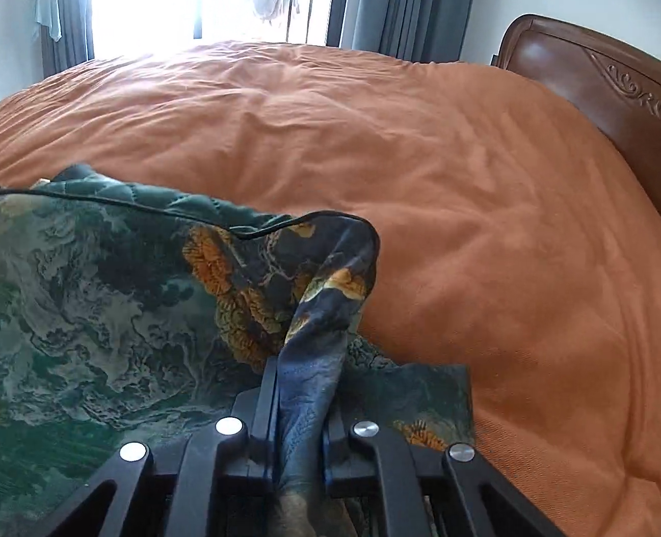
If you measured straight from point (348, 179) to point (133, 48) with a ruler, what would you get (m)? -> Approx. 2.620 m
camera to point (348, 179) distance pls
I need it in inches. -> Approx. 9.9 in
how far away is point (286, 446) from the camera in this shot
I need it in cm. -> Approx. 7.8 cm
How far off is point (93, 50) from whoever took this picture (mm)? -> Approx. 1409 mm
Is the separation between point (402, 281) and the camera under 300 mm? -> Yes
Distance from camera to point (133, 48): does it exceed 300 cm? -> No
